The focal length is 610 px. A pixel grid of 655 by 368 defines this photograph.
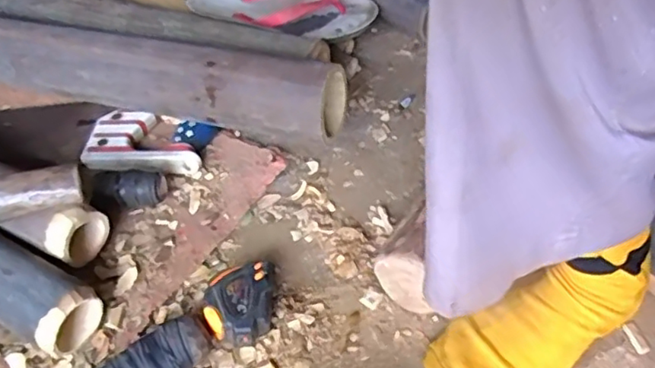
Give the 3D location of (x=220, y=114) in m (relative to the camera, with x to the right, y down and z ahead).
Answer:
(-0.102, -0.067, 0.581)

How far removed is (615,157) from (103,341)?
410mm

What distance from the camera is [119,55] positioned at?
23.59 inches

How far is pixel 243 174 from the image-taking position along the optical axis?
2.029ft

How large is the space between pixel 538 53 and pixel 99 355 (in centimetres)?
41.7

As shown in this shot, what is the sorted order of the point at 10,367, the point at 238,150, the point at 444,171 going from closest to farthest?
1. the point at 444,171
2. the point at 10,367
3. the point at 238,150

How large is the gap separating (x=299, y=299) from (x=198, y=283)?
9.3cm

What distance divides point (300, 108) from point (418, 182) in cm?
15.5

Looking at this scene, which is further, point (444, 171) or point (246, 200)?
point (246, 200)

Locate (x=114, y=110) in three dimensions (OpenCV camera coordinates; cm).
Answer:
(-23.1, -8.0, 65.4)

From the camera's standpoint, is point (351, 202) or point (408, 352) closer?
point (408, 352)

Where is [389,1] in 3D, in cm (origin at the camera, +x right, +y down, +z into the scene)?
(7.5, -22.0, 74.3)

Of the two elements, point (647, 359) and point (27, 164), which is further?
point (27, 164)

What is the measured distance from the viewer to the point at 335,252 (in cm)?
56.8

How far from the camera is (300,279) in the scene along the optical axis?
553 millimetres

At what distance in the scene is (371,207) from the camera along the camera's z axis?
1.987 ft

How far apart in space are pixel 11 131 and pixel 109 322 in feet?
0.921

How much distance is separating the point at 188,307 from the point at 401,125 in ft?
1.012

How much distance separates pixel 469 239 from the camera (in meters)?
0.347

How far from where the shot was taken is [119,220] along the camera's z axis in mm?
573

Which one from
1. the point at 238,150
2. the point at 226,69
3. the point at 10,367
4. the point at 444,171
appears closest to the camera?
the point at 444,171

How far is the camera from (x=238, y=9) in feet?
2.452

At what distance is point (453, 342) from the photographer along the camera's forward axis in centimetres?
49.3
